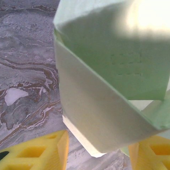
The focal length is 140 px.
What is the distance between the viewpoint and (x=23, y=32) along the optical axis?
193mm

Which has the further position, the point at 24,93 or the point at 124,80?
the point at 24,93

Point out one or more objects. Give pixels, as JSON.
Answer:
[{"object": "paper box", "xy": [115, 71]}]

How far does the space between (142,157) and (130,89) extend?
3.3cm

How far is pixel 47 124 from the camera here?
136 mm

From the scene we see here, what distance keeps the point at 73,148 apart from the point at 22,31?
0.16 meters

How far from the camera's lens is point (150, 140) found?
7.0 centimetres

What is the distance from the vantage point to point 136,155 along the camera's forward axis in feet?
0.24

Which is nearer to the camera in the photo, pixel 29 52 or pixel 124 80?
pixel 124 80

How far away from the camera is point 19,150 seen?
67mm

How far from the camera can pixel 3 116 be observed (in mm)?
136

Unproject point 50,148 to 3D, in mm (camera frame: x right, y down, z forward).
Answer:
(-17, 31, 68)

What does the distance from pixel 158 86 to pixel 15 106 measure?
0.430 feet

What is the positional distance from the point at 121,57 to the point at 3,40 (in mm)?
176

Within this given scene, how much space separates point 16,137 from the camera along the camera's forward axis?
128 millimetres

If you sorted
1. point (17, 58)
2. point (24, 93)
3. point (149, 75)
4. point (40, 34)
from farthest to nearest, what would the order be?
point (40, 34) > point (17, 58) > point (24, 93) > point (149, 75)

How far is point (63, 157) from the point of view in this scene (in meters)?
0.09

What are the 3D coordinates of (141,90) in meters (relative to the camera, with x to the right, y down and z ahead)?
(0.028, 0.003, 0.068)
